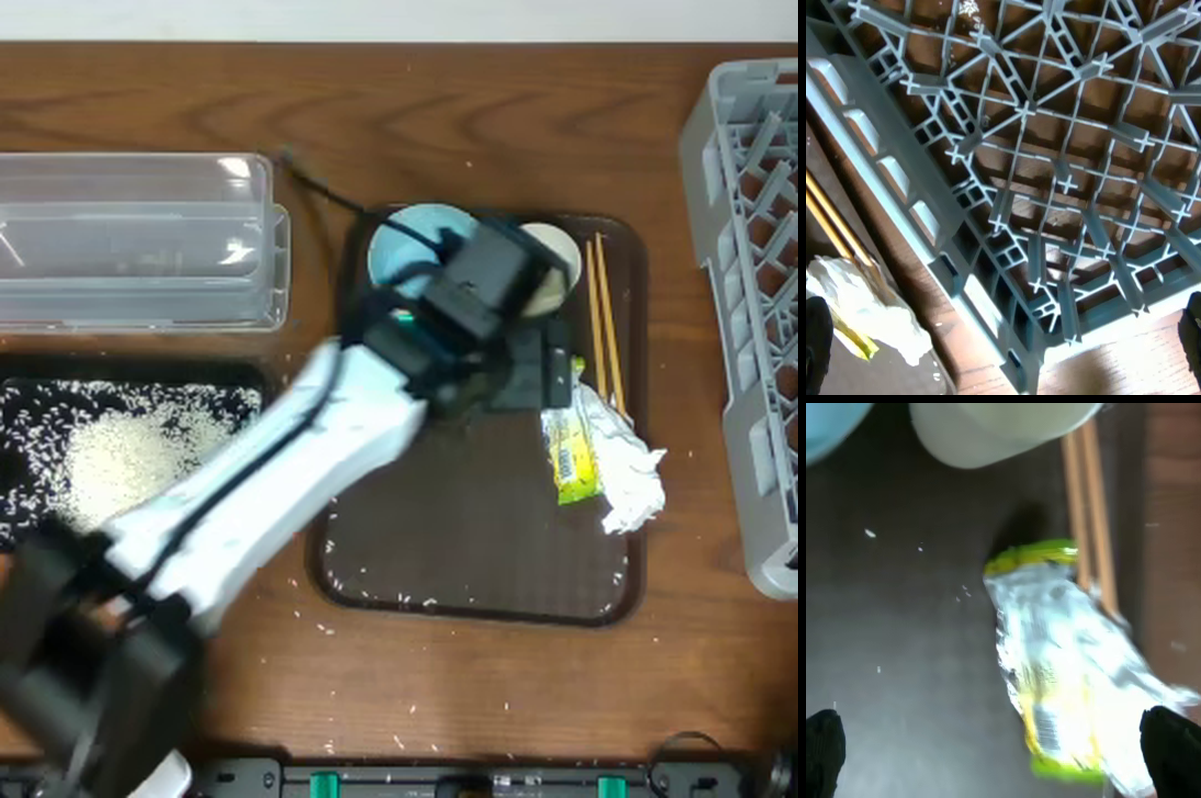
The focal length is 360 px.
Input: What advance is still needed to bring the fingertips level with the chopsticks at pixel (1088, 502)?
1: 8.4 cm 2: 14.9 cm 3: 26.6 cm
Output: 2
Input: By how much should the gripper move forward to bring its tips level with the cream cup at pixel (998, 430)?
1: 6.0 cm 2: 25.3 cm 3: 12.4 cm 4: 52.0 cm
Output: 1
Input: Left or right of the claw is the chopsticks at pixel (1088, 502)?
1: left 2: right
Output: 2
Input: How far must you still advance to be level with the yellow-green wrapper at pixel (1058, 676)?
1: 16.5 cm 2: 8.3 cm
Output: 2
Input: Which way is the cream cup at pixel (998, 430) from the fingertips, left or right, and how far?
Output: 0.4 cm right
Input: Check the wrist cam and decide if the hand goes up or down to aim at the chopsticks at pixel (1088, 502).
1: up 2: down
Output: 1
